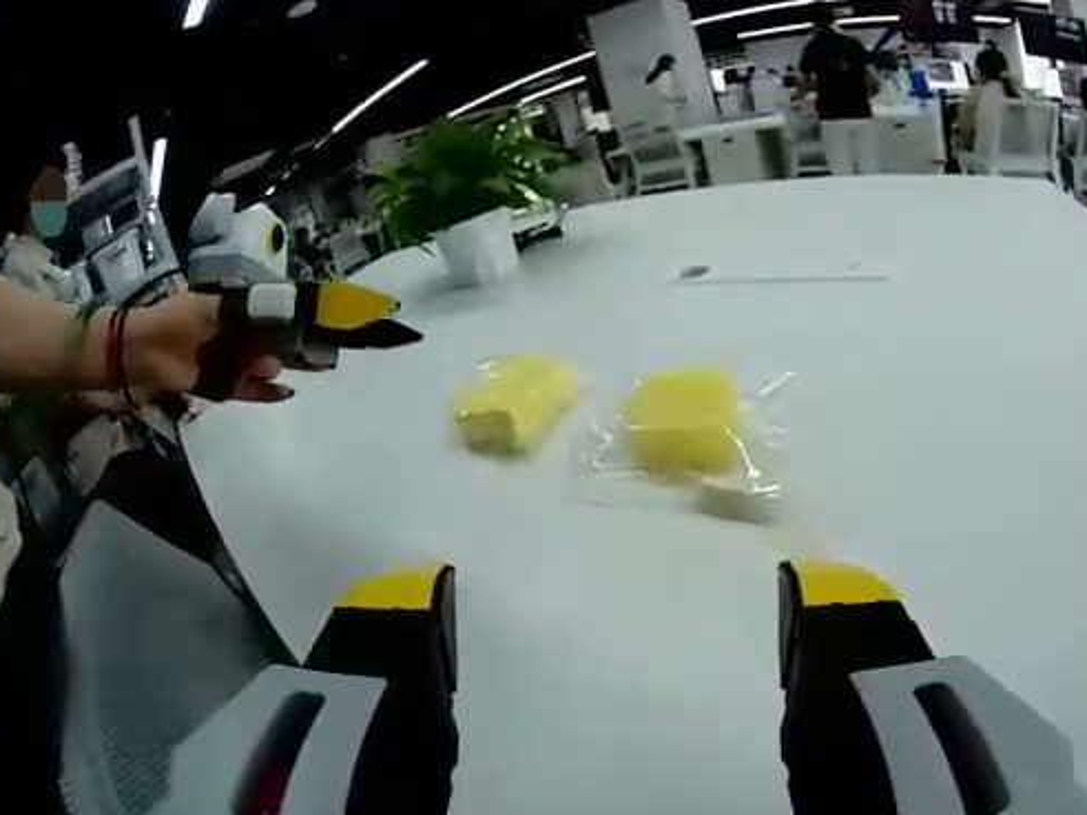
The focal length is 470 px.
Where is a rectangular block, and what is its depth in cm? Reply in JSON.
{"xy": [514, 399], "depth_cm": 37.1}
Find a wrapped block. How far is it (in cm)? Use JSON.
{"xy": [682, 421], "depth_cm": 29.2}
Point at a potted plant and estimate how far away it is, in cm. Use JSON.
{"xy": [472, 195], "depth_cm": 76.8}
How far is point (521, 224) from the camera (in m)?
1.04
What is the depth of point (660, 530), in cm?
26.5
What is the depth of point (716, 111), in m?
5.10
